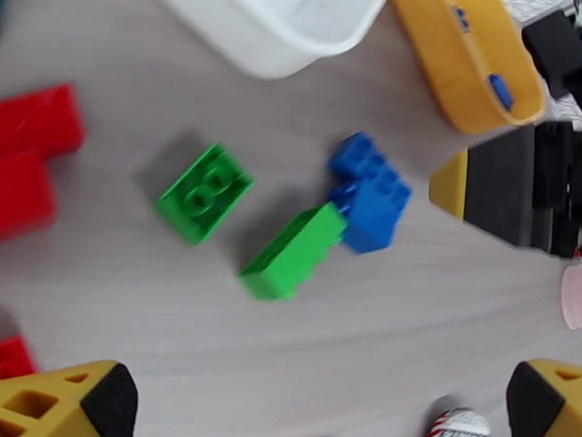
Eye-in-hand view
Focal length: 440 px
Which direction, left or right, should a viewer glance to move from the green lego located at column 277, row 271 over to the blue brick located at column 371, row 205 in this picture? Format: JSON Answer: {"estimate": "right"}
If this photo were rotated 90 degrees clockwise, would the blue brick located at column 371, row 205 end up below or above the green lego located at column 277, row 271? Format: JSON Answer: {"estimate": "below"}
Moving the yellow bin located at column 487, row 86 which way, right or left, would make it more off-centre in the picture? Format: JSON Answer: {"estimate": "right"}
